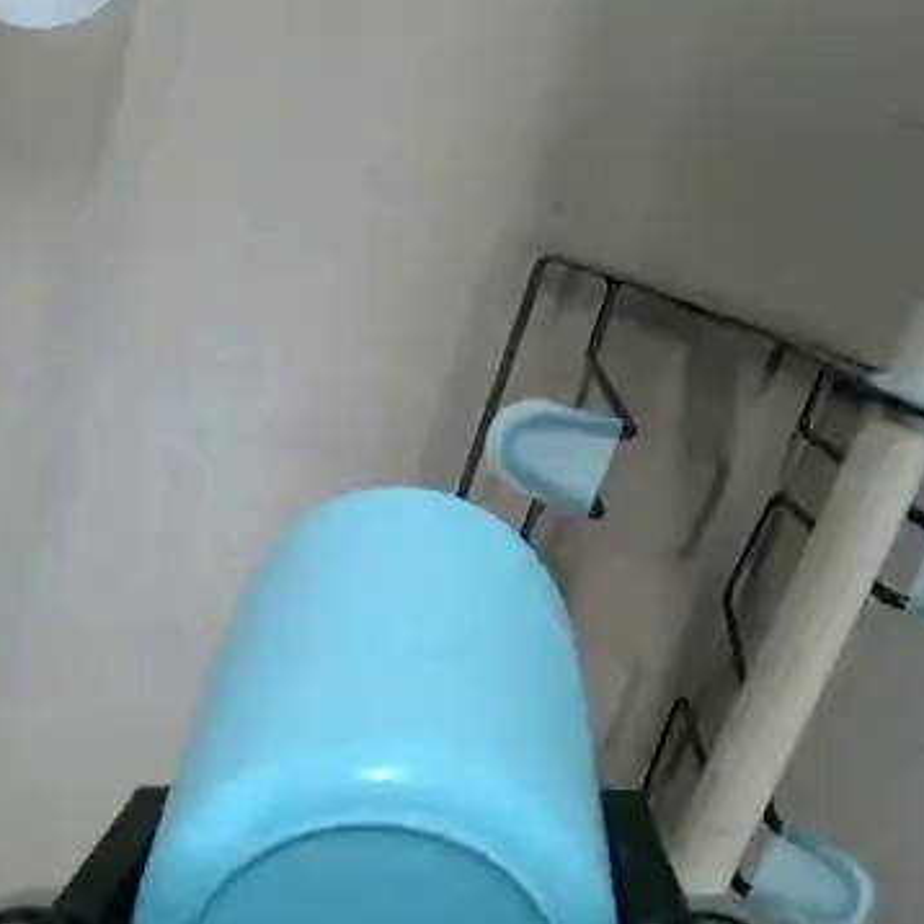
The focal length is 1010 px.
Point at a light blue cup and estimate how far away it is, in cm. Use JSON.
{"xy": [378, 914], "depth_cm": 10.9}
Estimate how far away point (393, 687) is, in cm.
12.2
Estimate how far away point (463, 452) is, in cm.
36.1
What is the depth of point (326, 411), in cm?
35.9
